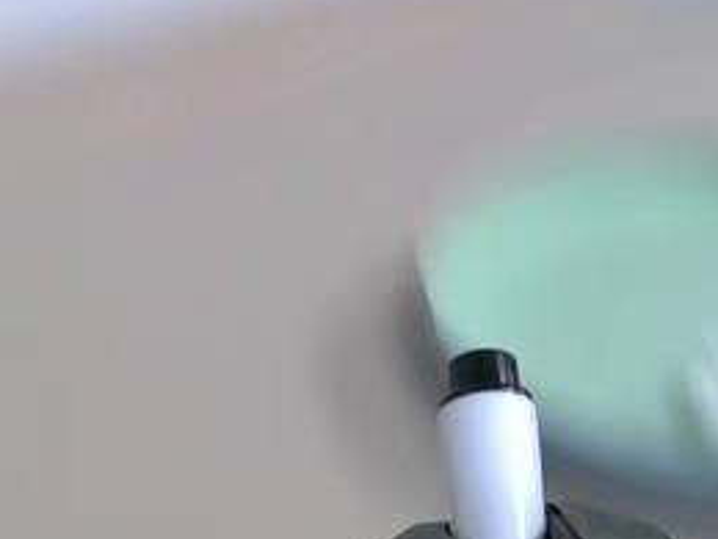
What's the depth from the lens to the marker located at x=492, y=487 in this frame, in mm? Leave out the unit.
94
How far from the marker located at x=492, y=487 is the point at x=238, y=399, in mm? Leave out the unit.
250
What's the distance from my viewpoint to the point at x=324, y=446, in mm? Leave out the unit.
316
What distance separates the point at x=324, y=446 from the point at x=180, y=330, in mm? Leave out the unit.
84
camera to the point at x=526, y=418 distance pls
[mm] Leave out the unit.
99
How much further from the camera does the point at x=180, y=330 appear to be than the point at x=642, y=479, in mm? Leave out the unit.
86
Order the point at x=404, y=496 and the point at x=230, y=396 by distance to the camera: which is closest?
point at x=404, y=496
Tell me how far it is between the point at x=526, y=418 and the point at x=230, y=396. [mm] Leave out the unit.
249
